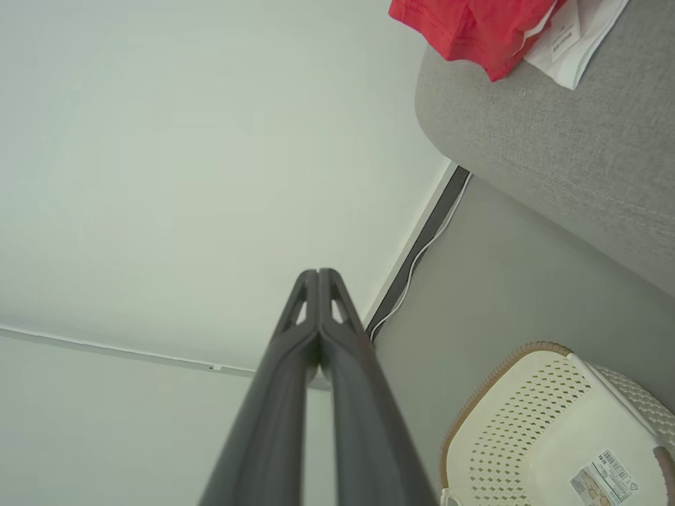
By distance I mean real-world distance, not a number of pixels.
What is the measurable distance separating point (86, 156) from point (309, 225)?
0.527m

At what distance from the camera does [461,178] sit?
810 millimetres

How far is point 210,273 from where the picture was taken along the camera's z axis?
2.938ft

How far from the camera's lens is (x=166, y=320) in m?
0.925

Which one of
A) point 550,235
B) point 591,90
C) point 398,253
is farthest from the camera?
point 398,253

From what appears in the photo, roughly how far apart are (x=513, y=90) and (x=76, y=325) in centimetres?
111.3

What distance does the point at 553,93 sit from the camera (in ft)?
0.751

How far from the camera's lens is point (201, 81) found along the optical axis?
0.656 meters

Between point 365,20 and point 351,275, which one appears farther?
point 351,275

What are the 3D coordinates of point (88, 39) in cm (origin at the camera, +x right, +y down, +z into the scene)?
(-44.2, -38.1, 56.4)

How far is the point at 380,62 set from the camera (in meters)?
0.710

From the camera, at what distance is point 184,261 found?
2.855ft

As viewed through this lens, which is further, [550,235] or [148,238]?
[148,238]

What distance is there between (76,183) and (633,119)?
0.898m

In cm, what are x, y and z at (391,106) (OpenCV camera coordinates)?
(11.9, -32.2, 77.1)

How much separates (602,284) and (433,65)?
37.6cm

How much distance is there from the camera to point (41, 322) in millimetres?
864

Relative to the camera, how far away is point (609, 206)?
0.218 meters

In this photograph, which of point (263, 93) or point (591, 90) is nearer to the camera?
point (591, 90)

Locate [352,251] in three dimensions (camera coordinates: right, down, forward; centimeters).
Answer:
(4.2, -0.5, 99.1)

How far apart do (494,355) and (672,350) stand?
0.857 ft

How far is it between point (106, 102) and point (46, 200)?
269 millimetres

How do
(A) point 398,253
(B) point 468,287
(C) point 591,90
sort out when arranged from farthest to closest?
(A) point 398,253
(B) point 468,287
(C) point 591,90
